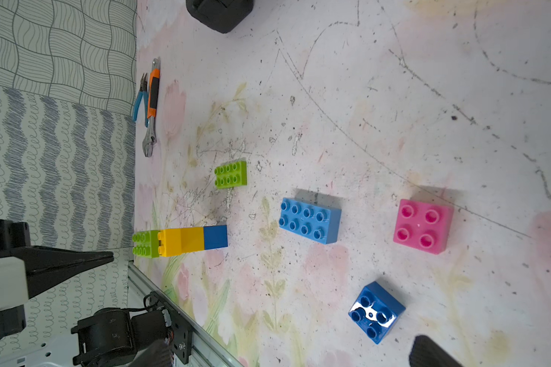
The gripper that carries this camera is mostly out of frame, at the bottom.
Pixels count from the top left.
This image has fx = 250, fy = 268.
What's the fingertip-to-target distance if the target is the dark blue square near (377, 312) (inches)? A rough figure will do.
5
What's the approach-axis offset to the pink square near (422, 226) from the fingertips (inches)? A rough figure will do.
4
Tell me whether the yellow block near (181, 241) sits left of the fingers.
yes
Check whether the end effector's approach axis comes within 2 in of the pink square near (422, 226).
no
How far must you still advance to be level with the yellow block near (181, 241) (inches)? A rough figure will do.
8
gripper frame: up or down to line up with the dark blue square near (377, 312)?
down
